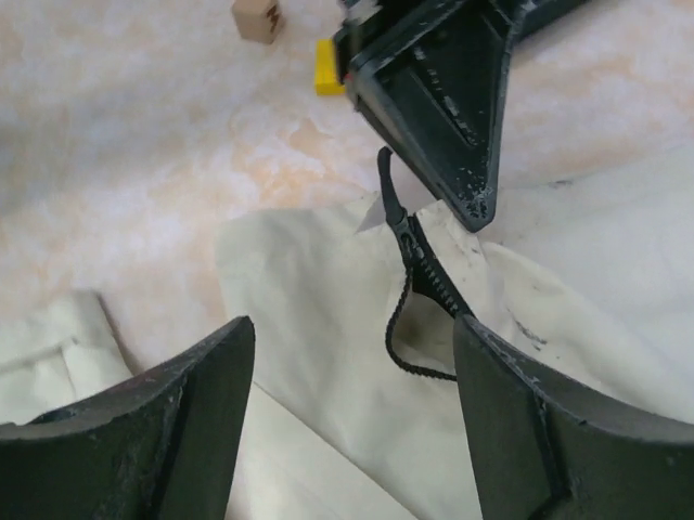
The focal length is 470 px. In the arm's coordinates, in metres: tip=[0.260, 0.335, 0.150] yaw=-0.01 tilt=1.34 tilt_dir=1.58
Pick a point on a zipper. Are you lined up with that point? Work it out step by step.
Zipper: pixel (428, 281)
Spot straight below the gripper: (375, 403)
Offset right in the picture: about 0.030 m
Offset up in the picture: about 0.045 m
Picture right, in the arm's axes = (cos(yaw), sin(yaw)) = (cos(-0.01), sin(-0.01)) = (1.000, -0.010)
Picture up, in the arm's axes = (-sin(yaw), cos(yaw)) = (0.010, 1.000)
Move = offset right * picture right + offset up * picture up = 0.030 * (1.000, -0.010) + 0.045 * (0.010, 1.000) = (0.030, 0.045) m
New position = tip + move = (0.260, 0.335) + (0.030, 0.045) = (0.290, 0.380) m
Distance to move = sqrt(0.030^2 + 0.045^2) = 0.054 m
Lined up (within 0.02 m)? 0.054 >= 0.02, so no
